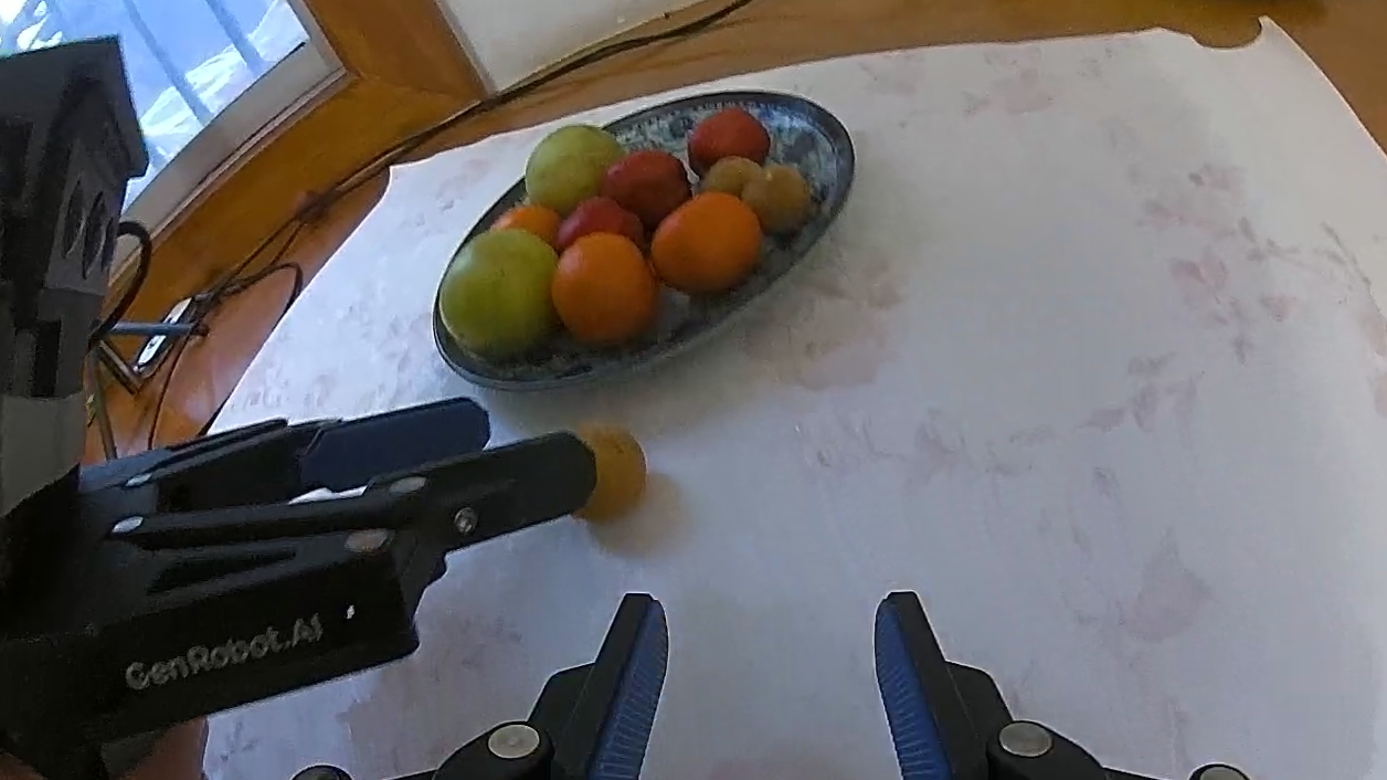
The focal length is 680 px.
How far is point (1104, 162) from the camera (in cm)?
21.5
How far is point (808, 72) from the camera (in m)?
0.33
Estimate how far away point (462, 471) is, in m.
0.13
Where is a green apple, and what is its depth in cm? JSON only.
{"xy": [567, 166], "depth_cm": 24.7}
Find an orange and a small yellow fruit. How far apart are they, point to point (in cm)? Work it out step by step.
Orange: pixel (708, 245), depth ~ 20.1 cm
Small yellow fruit: pixel (622, 470), depth ~ 17.9 cm
Offset in the image plane ~ 7.0 cm
Depth offset = 20.1 - 17.9 = 2.2 cm
Distance = sqrt(offset in the image plane**2 + depth offset**2) = sqrt(7.0**2 + 2.2**2) = 7.3 cm
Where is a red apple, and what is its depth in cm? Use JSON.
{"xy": [647, 181], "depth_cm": 23.5}
